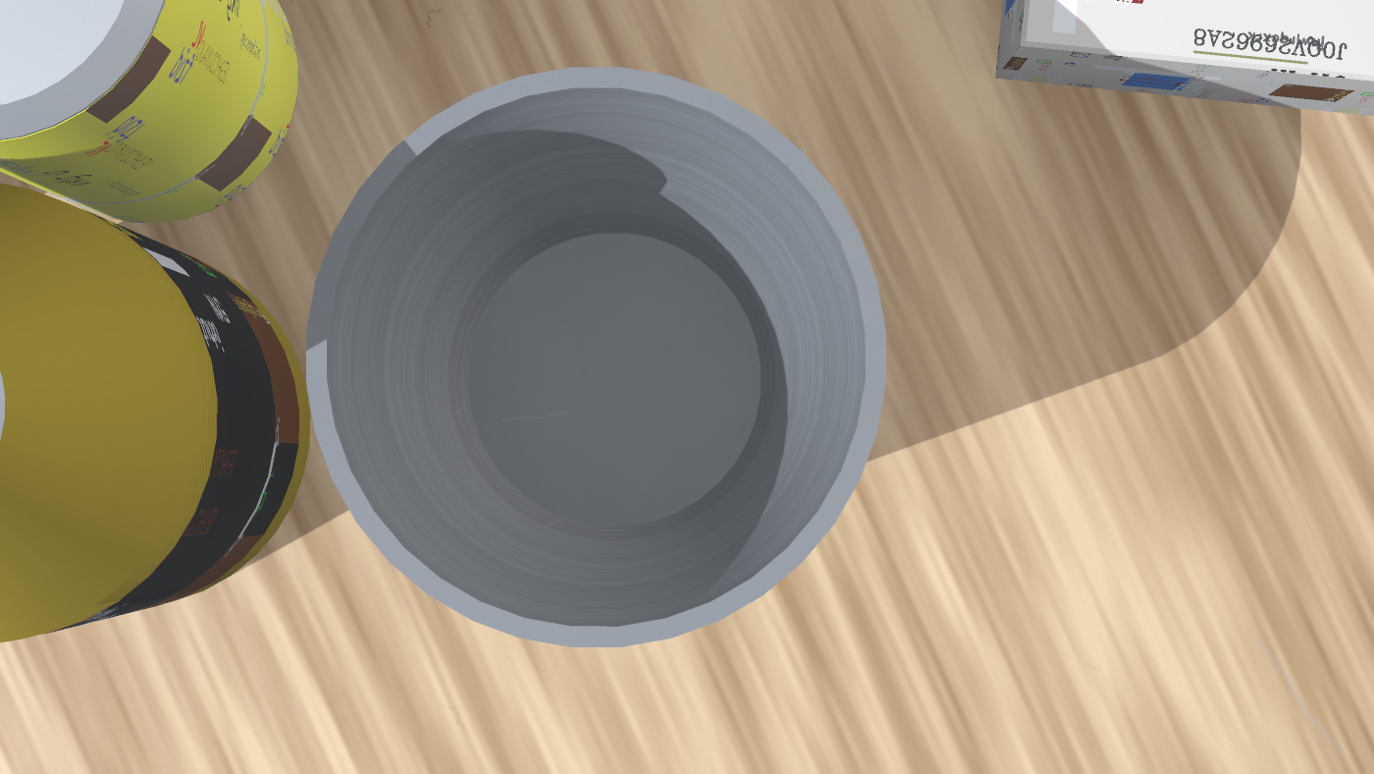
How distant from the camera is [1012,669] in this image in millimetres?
512

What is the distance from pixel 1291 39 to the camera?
47.5cm

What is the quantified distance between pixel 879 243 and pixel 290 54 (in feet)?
0.364

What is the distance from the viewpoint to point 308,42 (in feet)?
1.693

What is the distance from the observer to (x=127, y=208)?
1.581 feet

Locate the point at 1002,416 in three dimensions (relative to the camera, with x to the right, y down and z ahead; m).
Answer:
(0.057, 0.005, 0.514)

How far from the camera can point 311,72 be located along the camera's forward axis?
1.692 ft

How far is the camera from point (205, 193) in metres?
0.492

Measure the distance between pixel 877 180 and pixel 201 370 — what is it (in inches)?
6.18

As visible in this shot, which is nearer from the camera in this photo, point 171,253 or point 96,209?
point 171,253

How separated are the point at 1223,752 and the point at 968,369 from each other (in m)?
0.083

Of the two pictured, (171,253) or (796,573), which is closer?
(171,253)

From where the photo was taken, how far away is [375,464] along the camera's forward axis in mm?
425

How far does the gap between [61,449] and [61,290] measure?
0.074 ft

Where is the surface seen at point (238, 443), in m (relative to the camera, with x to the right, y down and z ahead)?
(-0.068, 0.009, 0.433)

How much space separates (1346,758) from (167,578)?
0.217 meters

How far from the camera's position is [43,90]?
1.251 feet

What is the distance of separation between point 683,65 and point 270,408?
10.5 centimetres

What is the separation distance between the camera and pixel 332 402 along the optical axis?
0.410 meters

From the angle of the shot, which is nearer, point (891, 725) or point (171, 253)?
point (171, 253)

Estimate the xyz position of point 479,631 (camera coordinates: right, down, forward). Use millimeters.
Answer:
(-38, 44, 513)
